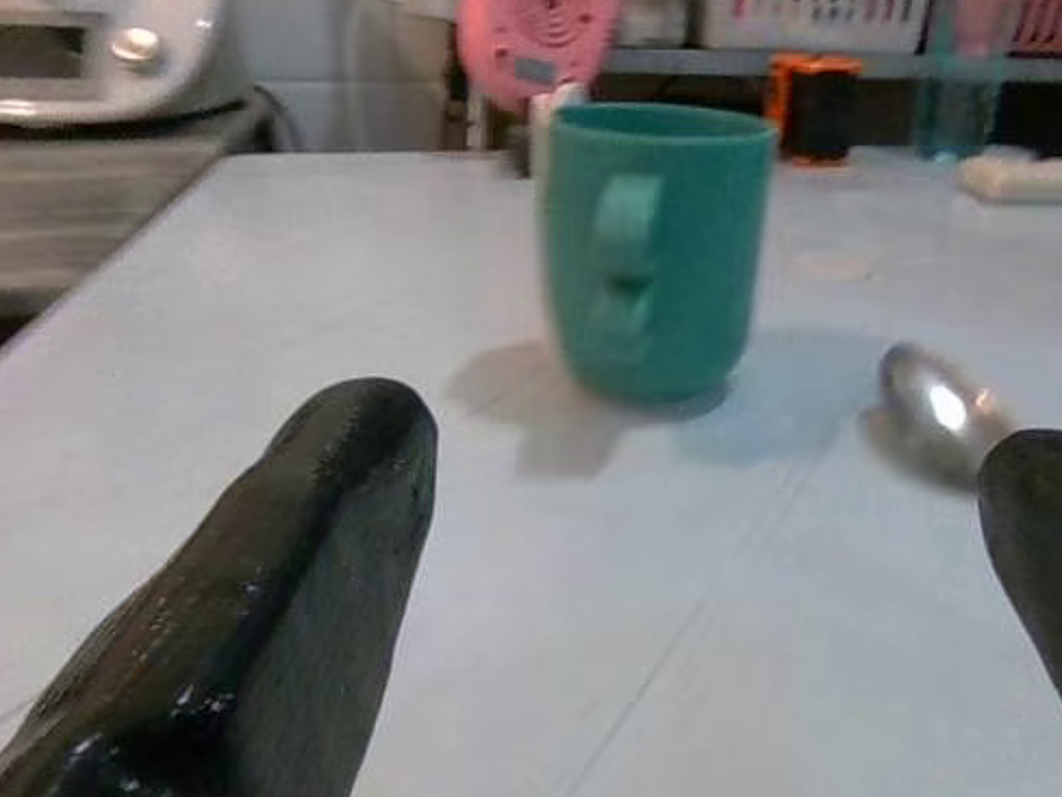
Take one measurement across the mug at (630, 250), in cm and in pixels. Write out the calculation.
Physical span: about 7.3 cm
Opposite edges: (542, 239), (757, 268)
Span in the image = sqrt((757 - 542)^2 + (268 - 239)^2) = 217 px
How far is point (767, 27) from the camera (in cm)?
78.5
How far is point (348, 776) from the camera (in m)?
0.08
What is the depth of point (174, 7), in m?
0.75
